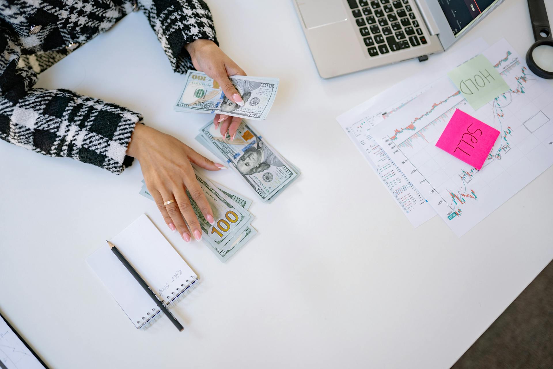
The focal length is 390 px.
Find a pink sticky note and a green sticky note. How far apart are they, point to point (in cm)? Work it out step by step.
Pink sticky note: pixel (468, 139), depth ≈ 60.6 cm
Green sticky note: pixel (478, 81), depth ≈ 63.6 cm
Difference across the image ≈ 10.2 cm
Depth difference = 63.6 - 60.6 = 3.0 cm
Straight-line distance = √(difference across the image² + depth difference²) = √(10.2² + 3.0²) = 10.6 cm
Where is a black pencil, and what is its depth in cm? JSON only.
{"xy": [144, 286], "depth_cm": 51.9}
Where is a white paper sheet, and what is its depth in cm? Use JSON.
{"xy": [381, 113], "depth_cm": 61.3}
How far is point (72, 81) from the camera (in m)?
0.601
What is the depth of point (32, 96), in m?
0.553
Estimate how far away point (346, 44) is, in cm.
61.2
